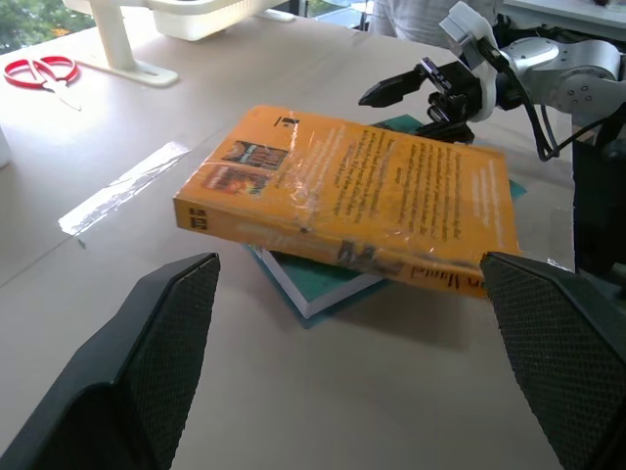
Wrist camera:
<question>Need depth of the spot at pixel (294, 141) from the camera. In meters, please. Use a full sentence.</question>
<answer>The spot at pixel (294, 141) is at a depth of 0.315 m.</answer>
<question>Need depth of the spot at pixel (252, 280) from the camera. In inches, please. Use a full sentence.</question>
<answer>From where the picture was taken, the spot at pixel (252, 280) is about 11.2 in away.</answer>
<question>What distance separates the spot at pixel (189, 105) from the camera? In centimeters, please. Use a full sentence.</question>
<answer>Along the camera's viewing axis, the spot at pixel (189, 105) is 47.9 cm out.</answer>
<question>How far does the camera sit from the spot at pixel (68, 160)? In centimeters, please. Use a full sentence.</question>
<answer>In camera coordinates, the spot at pixel (68, 160) has a depth of 38.7 cm.</answer>
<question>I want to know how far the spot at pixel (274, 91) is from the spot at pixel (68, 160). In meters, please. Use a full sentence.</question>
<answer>The spot at pixel (274, 91) and the spot at pixel (68, 160) sit about 0.269 m from each other.</answer>
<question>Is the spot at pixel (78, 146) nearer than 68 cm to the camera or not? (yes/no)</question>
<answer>Yes.</answer>
